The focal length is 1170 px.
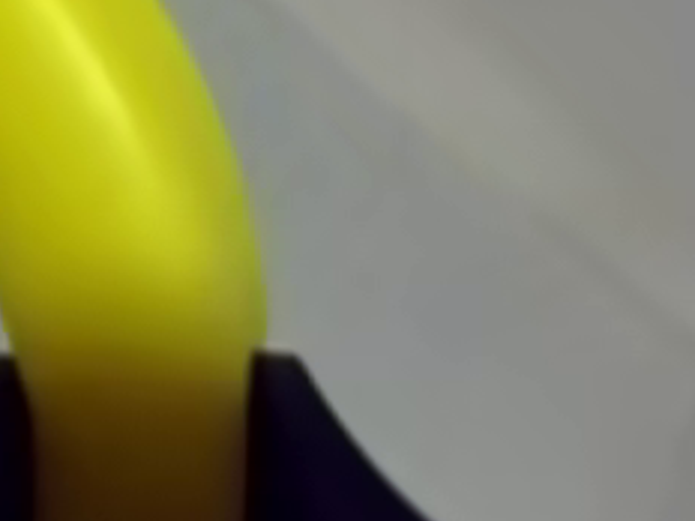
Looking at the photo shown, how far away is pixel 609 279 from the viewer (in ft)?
2.06

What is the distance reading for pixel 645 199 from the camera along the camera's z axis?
0.59 m

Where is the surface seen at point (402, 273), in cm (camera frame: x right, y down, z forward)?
(2.7, 0.7, 57.8)

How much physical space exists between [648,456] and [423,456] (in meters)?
0.14

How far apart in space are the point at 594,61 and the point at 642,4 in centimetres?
4.2

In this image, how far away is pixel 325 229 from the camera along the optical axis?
1.865ft

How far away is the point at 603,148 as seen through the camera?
0.59m

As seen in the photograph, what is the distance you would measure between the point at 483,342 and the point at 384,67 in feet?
0.50

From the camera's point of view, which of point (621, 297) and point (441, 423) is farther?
point (621, 297)

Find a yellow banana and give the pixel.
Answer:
(40, 94)

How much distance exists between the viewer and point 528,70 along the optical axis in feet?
1.88

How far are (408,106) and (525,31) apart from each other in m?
0.08

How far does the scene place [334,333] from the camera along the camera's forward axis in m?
0.55

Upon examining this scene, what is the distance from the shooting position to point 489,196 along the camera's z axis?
0.62 m

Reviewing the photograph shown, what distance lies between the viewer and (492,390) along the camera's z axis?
577 millimetres

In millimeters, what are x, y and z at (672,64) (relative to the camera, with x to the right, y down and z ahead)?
(156, -91, 536)
